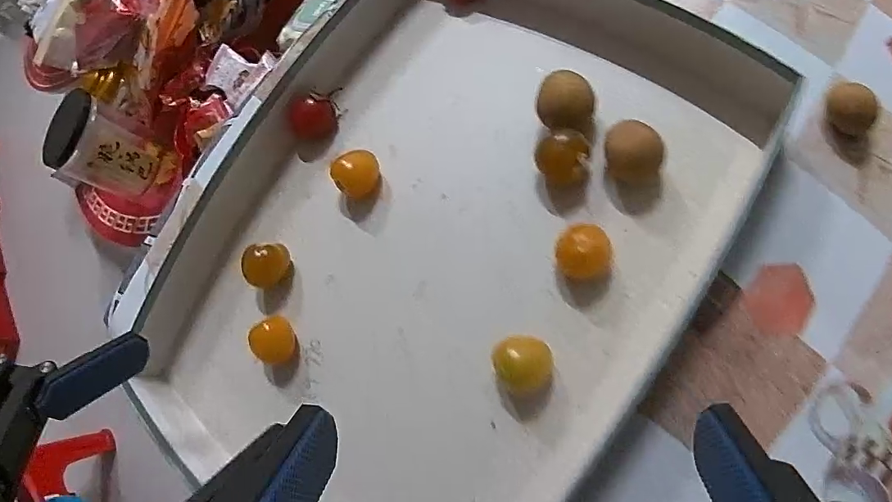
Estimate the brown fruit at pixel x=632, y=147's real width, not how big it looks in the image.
2.4 cm

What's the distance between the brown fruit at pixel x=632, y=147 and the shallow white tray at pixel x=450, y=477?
15.0 cm

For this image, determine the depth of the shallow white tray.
19.4 cm

